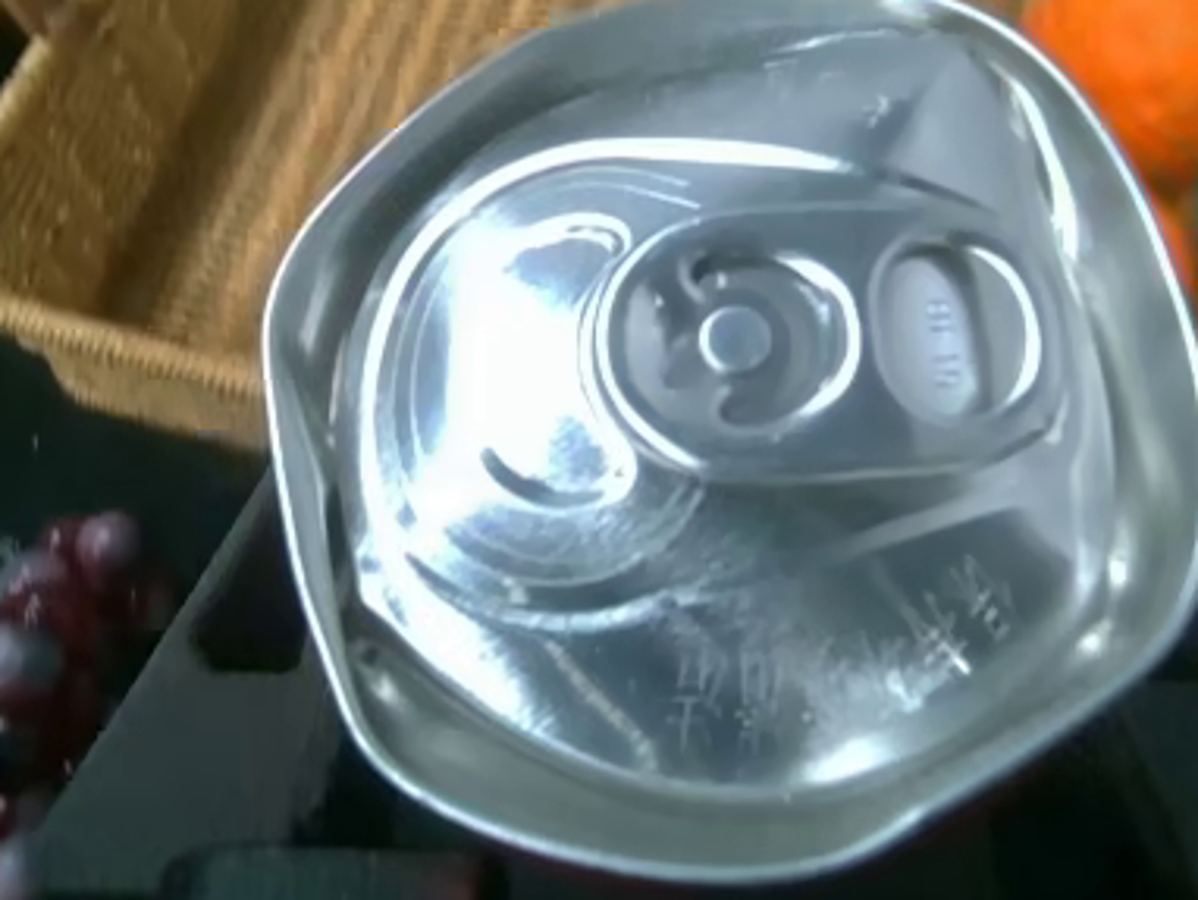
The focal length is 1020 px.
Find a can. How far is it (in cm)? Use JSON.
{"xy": [741, 440], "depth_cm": 8.9}
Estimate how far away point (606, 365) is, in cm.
9.2
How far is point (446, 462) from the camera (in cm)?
9.4
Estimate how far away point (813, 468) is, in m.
0.089
